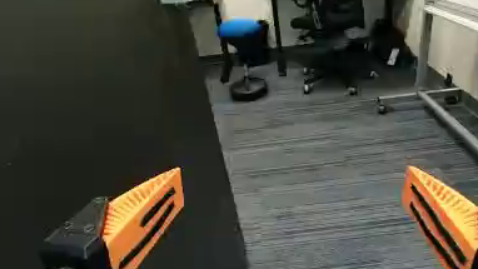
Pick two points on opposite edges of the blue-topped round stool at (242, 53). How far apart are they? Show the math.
True size: about 63.8 cm
Edge pixels: (242, 18), (242, 100)
Size in the image = 100 - 18 = 82 px
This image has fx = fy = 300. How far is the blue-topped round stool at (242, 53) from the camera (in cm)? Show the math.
Depth = focal length * true size / size in the image = 300 * 63.8 / 82 = 233.4 cm
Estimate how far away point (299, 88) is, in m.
2.517
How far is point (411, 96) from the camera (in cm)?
202.0
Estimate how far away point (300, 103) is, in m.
2.289
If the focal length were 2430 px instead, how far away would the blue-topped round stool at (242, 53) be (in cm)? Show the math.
Depth = focal length * true size / size in the image = 2430 * 63.8 / 82 = 1890.7 cm
